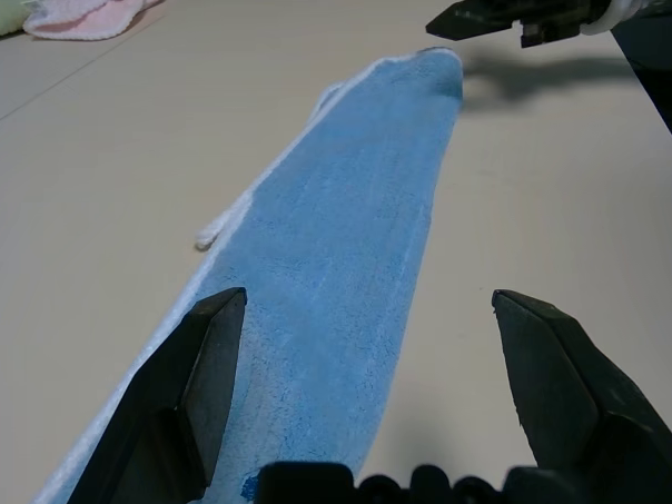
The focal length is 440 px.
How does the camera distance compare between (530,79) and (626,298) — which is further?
(530,79)

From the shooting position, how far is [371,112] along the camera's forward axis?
352 mm

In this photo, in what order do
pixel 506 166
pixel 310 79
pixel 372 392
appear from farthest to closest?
pixel 310 79
pixel 506 166
pixel 372 392

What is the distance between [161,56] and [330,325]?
439 millimetres

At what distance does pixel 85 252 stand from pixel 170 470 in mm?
224

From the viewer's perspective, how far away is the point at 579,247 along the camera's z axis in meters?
0.245

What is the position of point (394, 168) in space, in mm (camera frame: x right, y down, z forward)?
(40, -57, 301)

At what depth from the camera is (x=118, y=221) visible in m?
0.281

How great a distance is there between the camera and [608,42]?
0.445 meters

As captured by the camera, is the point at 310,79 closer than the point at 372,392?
No

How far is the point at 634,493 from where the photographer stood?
68 mm

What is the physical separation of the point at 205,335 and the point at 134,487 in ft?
0.109

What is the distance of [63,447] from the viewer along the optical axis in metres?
0.175

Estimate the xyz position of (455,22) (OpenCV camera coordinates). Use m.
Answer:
(0.096, -0.183, 0.351)

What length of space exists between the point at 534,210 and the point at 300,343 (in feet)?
0.553

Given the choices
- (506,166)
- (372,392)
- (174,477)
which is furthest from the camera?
(506,166)

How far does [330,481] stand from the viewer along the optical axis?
0.061m

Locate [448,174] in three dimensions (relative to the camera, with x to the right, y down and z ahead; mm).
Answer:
(77, -53, 301)

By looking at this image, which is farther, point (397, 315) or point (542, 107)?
point (542, 107)

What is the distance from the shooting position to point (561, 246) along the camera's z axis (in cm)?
24.5

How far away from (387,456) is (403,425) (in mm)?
15

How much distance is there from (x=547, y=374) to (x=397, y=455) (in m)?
0.097

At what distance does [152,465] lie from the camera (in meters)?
0.072
